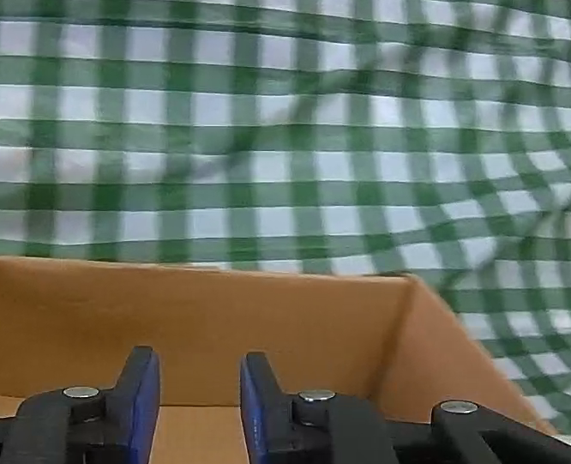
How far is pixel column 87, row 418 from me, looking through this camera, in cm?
9.3 cm.
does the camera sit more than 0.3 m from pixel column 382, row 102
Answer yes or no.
Yes.
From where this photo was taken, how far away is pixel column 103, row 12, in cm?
54.6 cm.
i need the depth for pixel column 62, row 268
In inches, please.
13.6 in.
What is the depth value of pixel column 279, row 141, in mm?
614 mm.
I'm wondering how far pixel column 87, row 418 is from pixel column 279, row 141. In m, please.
0.535 m.
